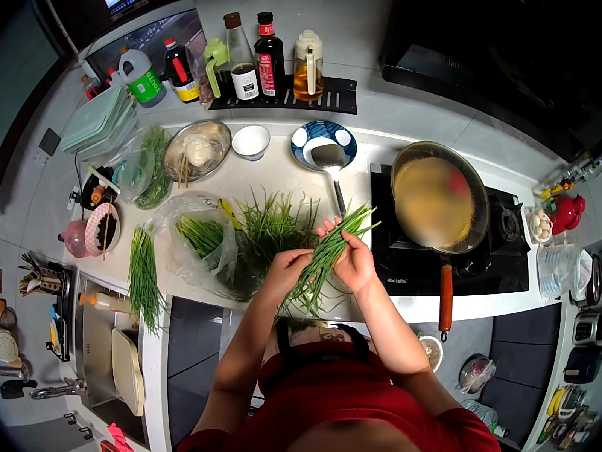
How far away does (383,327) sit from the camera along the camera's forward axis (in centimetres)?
36.3

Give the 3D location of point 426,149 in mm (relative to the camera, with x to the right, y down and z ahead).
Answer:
(356, -216, 560)

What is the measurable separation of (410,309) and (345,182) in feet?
1.49

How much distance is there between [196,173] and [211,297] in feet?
1.44

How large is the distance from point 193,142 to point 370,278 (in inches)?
27.79

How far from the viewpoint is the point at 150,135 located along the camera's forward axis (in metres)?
0.70

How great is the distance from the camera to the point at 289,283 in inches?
15.27

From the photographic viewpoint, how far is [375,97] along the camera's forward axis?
0.59 meters

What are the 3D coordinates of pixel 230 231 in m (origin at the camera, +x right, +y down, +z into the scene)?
(-0.173, 0.013, 0.553)

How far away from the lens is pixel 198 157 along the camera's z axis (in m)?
0.73

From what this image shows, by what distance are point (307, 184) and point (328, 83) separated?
32.1cm

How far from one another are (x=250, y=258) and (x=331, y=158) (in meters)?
0.37

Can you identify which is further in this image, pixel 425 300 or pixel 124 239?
pixel 124 239

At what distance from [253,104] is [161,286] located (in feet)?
2.00

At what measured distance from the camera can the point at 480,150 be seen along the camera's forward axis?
0.70 meters

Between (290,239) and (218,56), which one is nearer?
(218,56)

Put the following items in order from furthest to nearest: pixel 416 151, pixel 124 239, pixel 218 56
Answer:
pixel 124 239
pixel 416 151
pixel 218 56

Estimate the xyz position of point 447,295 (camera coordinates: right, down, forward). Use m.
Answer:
(0.328, 0.155, 0.426)

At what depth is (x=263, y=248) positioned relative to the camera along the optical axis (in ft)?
2.05

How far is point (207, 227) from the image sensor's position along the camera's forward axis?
2.183ft

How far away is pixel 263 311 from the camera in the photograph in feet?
1.19

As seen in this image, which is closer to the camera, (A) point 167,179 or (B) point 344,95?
(B) point 344,95

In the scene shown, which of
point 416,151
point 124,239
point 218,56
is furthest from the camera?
point 124,239
